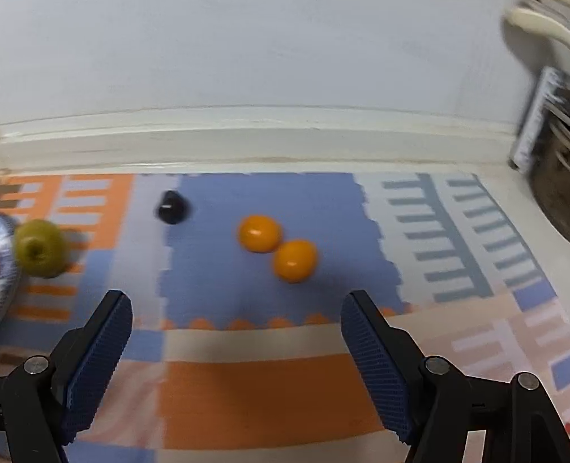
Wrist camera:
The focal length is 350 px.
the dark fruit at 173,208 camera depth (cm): 29.3
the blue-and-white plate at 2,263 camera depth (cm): 23.1
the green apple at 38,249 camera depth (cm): 22.1
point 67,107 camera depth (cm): 31.4
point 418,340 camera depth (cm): 24.4
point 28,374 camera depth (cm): 6.1
